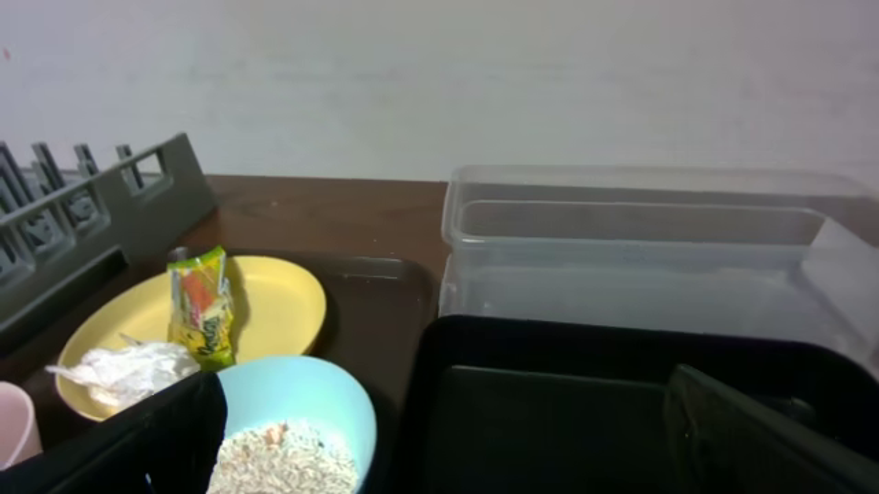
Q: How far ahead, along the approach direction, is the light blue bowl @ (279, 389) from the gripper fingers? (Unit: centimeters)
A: The light blue bowl @ (279, 389) is 14.1 centimeters ahead.
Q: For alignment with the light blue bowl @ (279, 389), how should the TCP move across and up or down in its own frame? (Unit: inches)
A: To center the light blue bowl @ (279, 389) on the tool axis, the gripper moves 3.8 inches to the left and 4.9 inches down.
